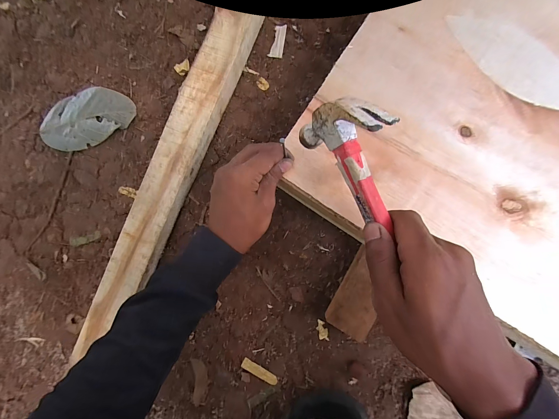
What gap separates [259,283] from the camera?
41.5 centimetres

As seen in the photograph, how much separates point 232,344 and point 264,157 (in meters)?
0.303

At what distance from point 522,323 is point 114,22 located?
731 millimetres

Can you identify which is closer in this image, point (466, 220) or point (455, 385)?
point (455, 385)

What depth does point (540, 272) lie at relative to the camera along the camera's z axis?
29.7cm

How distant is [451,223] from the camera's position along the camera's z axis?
30.9 centimetres

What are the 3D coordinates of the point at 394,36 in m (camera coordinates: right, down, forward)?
(0.145, -0.218, 0.338)

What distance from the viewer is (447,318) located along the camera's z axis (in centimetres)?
17.1

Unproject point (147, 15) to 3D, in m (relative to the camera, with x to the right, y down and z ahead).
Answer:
(-0.227, -0.332, 0.459)

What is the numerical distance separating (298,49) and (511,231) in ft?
1.270

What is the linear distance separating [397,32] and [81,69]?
50.0 centimetres

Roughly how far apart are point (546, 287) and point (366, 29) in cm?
36.6

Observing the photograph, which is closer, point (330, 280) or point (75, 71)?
point (330, 280)

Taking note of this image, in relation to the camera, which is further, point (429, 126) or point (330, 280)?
point (330, 280)

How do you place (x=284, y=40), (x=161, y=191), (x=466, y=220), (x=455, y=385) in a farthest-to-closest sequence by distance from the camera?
(x=284, y=40)
(x=161, y=191)
(x=466, y=220)
(x=455, y=385)

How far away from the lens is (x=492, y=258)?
0.303m

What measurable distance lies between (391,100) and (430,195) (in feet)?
0.410

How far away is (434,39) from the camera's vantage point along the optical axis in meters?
0.334

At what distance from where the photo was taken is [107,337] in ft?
0.865

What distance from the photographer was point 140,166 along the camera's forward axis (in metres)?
0.433

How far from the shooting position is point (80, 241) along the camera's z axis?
43.7 centimetres

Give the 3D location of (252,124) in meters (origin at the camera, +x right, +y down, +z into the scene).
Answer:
(-0.043, -0.136, 0.425)

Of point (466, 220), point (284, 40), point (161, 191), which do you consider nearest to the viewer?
point (466, 220)
